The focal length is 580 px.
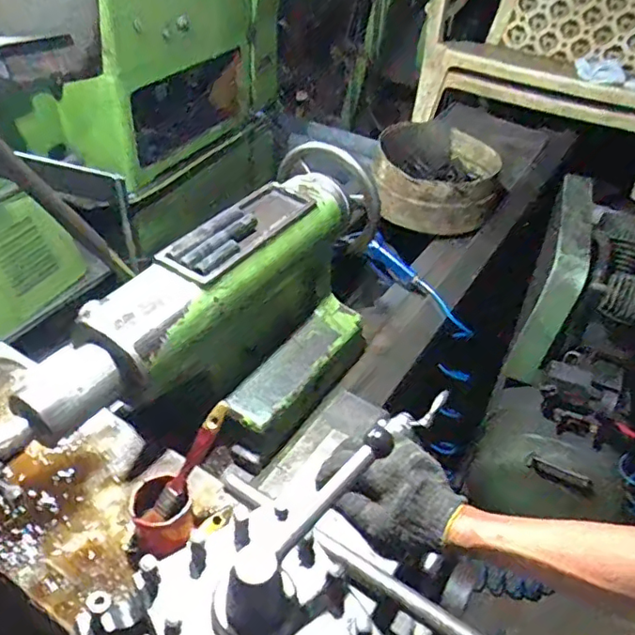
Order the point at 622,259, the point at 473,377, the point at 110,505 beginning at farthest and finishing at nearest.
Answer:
the point at 622,259 → the point at 473,377 → the point at 110,505

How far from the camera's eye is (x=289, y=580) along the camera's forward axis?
0.439 m

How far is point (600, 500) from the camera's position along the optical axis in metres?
1.280

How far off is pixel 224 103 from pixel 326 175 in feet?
4.699

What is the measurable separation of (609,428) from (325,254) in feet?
2.649

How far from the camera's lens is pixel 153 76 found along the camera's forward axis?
5.501 feet

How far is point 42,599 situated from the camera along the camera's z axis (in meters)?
0.572

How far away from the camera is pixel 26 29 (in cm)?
124.3

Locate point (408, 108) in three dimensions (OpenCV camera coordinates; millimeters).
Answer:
(416, -960, 2644)

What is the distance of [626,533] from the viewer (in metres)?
0.442

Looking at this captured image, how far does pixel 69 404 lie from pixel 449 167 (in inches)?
44.38

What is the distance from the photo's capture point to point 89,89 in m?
1.578

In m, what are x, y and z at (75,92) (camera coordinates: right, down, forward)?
(-0.670, -0.623, 1.593)

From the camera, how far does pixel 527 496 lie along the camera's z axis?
1.333m

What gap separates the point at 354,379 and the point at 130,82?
112.7 centimetres

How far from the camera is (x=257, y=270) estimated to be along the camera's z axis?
0.753m

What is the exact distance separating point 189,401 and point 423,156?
2.991ft

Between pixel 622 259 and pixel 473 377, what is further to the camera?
pixel 622 259

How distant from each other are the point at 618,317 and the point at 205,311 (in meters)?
1.033

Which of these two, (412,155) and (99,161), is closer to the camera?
(412,155)

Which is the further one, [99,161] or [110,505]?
[99,161]

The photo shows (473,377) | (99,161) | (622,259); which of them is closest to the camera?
(473,377)

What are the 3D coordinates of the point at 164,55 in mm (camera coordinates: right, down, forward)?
(-441, -755, 1661)
